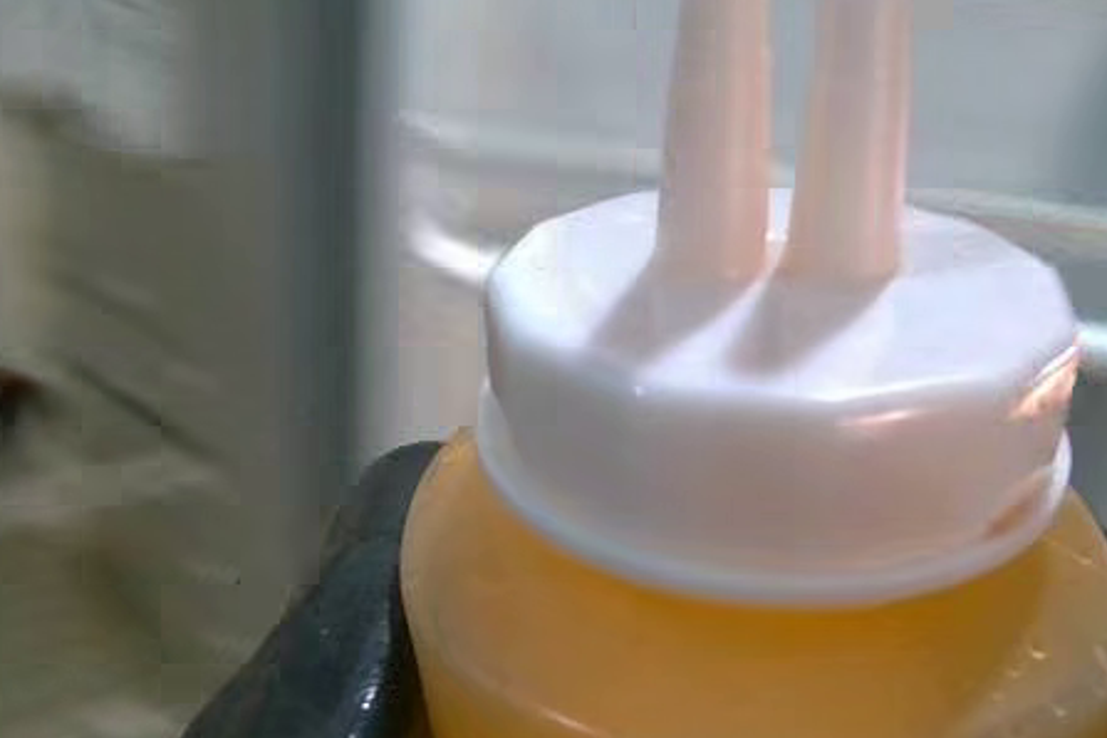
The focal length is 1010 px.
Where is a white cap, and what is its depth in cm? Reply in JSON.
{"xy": [875, 347], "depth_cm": 5.6}
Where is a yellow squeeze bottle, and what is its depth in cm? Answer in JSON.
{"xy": [771, 603], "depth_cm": 5.6}
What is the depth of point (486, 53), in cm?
37.3
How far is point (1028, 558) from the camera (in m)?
0.063
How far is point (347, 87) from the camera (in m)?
0.359
